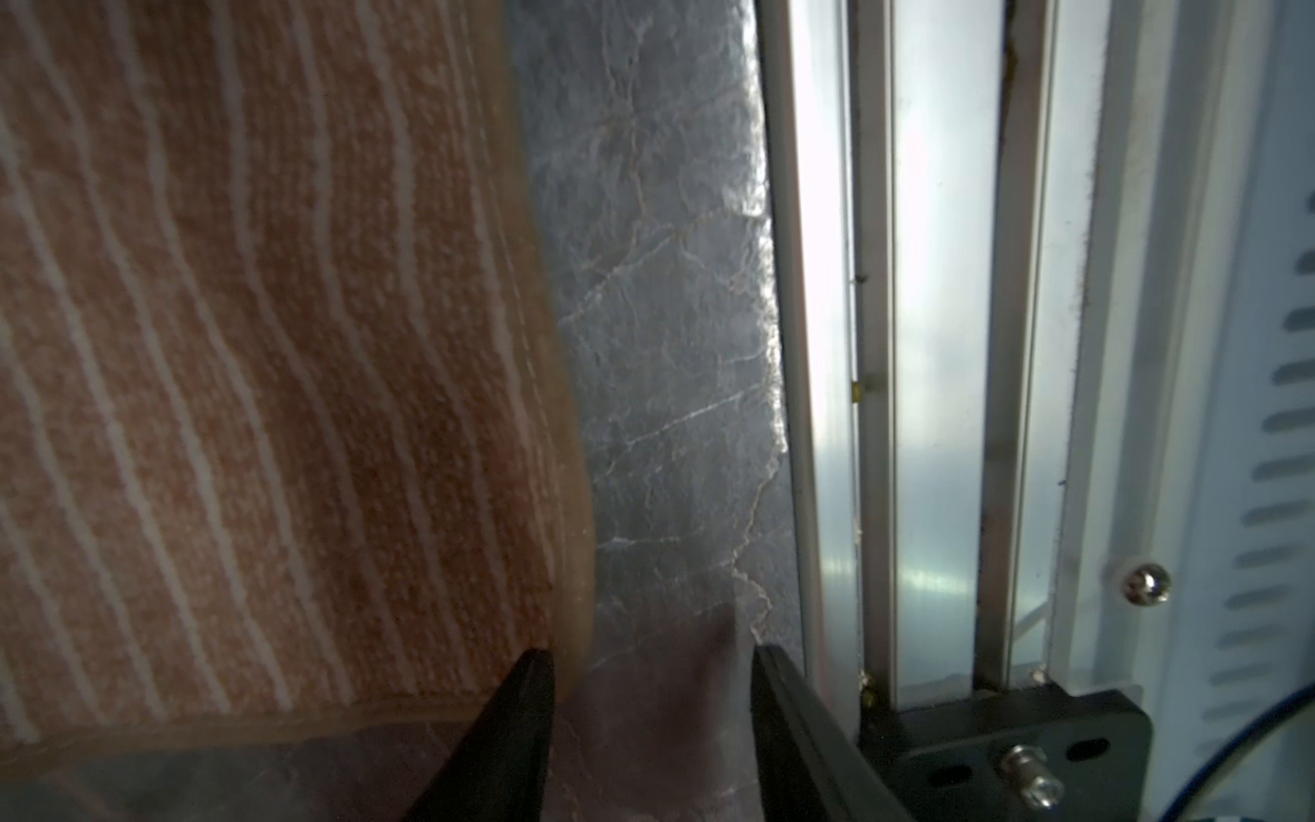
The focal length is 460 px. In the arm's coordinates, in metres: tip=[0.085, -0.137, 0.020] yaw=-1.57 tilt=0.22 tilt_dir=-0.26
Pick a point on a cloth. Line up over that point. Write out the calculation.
Cloth: at (248, 357)
Where the gripper would land: (651, 626)
Offset right in the image ≈ -0.075 m
Offset up in the image ≈ 0.060 m
Image right, in the arm's axes = (cos(yaw), sin(yaw)) = (cos(-1.57), sin(-1.57)) = (0.001, -1.000)
Image up, in the arm's axes = (-sin(yaw), cos(yaw)) = (1.000, 0.001)
Move = offset right × image right + offset up × image up = -0.075 × (0.001, -1.000) + 0.060 × (1.000, 0.001) = (0.060, 0.075) m
Goal = tip + move = (0.085, -0.137) + (0.060, 0.075) = (0.145, -0.062) m
Distance to move = √(0.060² + 0.075²) = 0.096 m
Lined up to begin with (within 0.02 m)? 0.096 ≥ 0.02, so no
